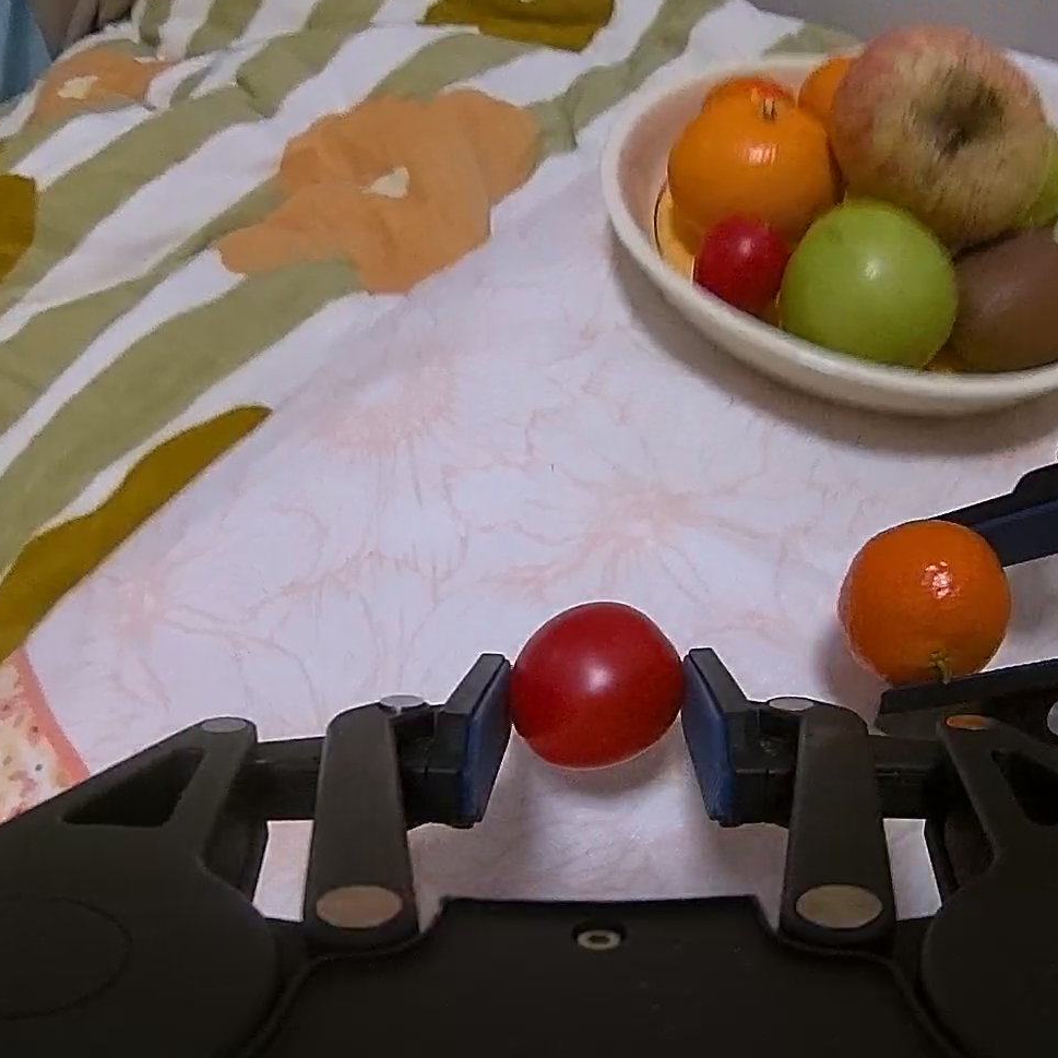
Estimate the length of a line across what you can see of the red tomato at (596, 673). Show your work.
True size ≈ 3.1 cm
Endpoints: (596, 602), (596, 768)
Apparent size = 768 − 602 = 166 px
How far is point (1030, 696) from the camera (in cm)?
12.8
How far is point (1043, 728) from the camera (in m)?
0.123
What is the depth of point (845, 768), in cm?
8.8
